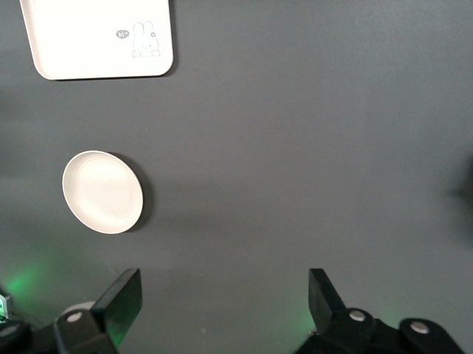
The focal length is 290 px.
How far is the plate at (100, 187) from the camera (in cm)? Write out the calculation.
Real span ≈ 19.7 cm
Edge pixels: (70, 160), (133, 223)
Apparent span = sqrt((133 - 70)^2 + (223 - 160)^2) = 89 px
Depth = focal length * real span / apparent span = 290 * 19.7 / 89 = 64.2 cm
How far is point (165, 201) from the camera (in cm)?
64.2
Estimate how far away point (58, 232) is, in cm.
72.1
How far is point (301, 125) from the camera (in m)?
0.546
